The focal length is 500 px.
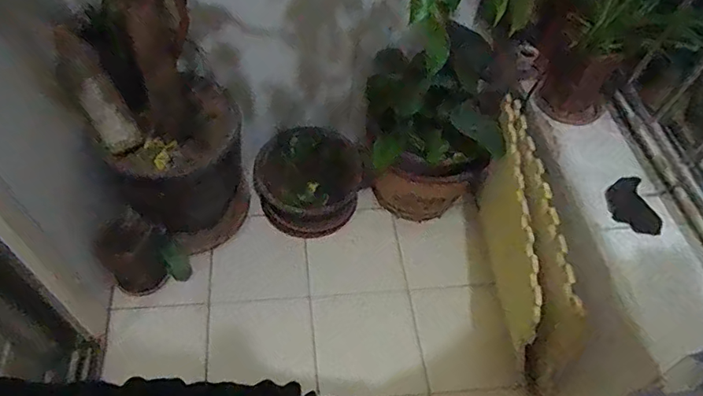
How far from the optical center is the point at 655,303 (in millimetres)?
1124

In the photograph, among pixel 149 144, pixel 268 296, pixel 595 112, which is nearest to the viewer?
pixel 149 144

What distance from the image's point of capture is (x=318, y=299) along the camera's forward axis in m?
1.477

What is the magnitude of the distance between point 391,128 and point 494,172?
0.385 metres

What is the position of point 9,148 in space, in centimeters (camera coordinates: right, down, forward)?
(-75.5, -10.8, 103.3)

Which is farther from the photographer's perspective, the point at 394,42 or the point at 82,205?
the point at 394,42

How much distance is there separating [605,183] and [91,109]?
119.4 cm

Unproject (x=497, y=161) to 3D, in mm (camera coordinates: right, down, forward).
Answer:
(413, -104, 1447)

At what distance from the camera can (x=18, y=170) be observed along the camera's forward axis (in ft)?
3.506

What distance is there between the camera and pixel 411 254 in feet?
5.012

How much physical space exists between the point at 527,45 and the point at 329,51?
52.3 centimetres

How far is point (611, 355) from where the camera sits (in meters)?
1.031

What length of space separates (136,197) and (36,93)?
0.353m

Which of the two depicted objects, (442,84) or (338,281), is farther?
(338,281)

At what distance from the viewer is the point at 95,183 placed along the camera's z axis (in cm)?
117.7

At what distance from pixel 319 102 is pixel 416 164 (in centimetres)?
35.8

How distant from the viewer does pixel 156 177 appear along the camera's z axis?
122.9 cm

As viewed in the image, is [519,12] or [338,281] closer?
[519,12]

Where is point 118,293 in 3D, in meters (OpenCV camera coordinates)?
(-0.647, 0.265, 1.338)

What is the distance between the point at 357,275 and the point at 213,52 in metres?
0.765

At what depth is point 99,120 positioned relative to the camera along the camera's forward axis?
3.611 feet

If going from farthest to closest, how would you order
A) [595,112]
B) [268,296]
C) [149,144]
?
[268,296]
[595,112]
[149,144]

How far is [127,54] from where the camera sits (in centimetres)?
104.7
